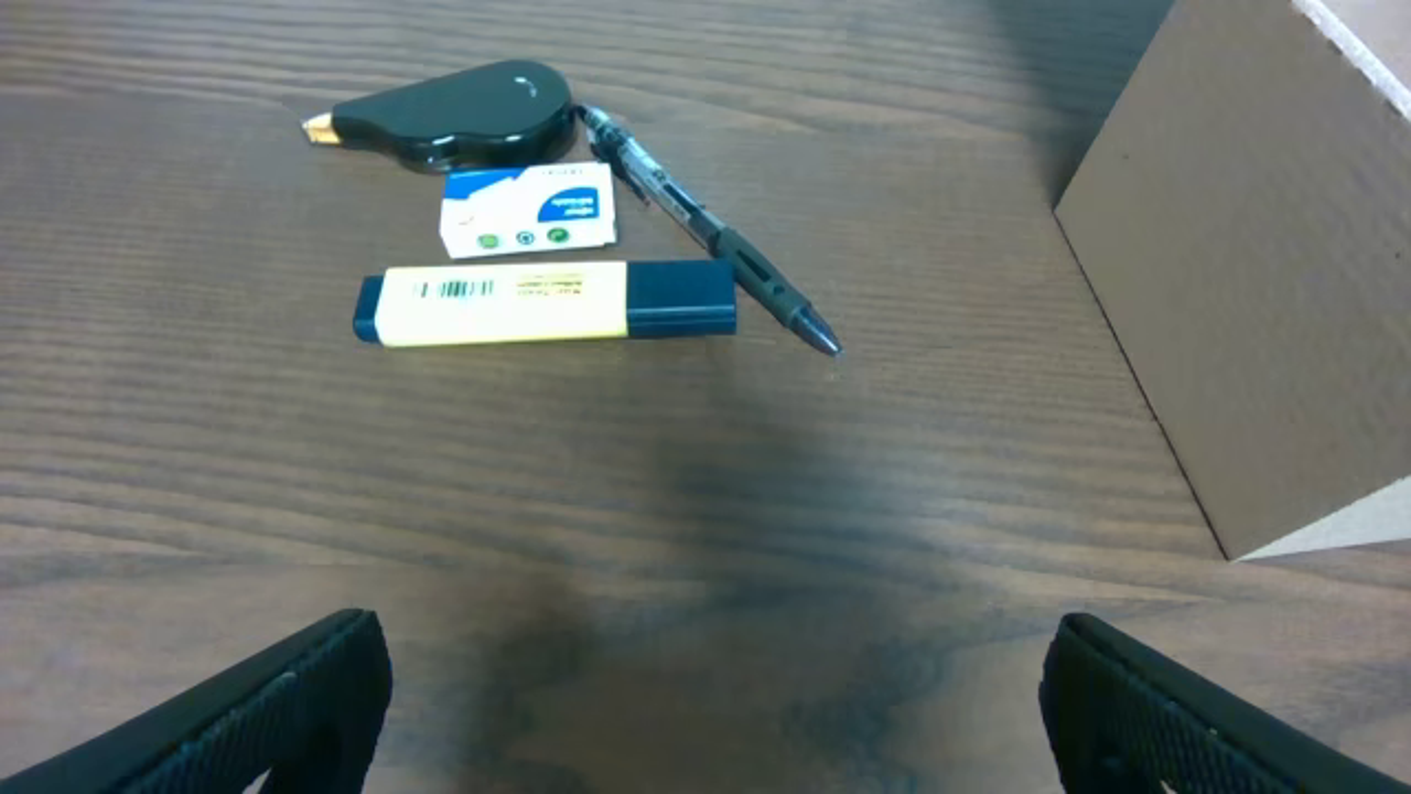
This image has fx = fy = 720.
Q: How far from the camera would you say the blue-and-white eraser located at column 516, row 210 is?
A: 23.2 cm
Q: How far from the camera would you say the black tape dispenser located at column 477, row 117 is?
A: 25.3 cm
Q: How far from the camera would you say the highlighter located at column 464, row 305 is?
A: 21.4 cm
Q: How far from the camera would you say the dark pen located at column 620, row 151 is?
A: 25.9 cm
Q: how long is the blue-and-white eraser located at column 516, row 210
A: 5.6 cm
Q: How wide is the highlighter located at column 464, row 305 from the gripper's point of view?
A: 2.4 cm
